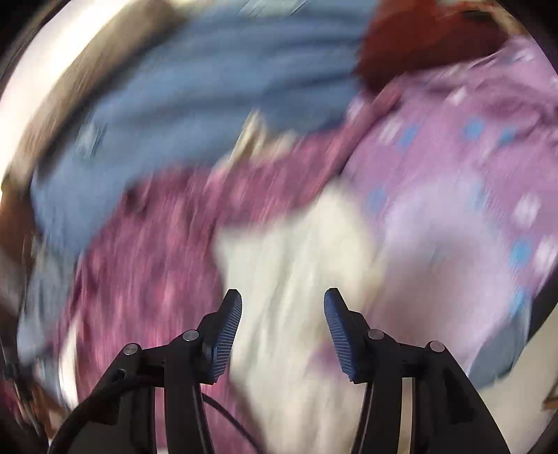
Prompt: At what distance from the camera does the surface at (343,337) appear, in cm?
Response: 8.4 cm

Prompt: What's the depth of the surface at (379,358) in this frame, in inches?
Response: 2.5 in

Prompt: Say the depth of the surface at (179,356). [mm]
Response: 66 mm

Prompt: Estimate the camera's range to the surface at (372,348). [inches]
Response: 2.8 in

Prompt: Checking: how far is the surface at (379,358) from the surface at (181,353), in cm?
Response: 7.5 cm

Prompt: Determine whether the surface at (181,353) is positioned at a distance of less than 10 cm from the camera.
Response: Yes

